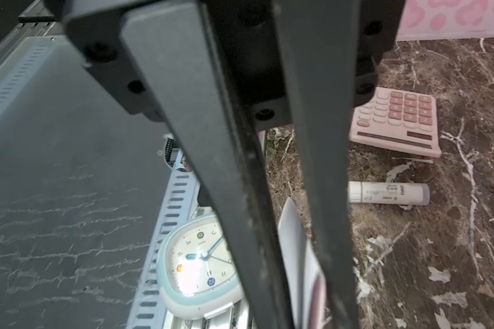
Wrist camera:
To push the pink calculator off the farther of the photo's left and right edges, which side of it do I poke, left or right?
Right.
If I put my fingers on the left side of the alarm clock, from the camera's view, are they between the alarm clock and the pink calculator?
No.
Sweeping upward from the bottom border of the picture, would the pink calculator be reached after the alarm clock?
Yes.
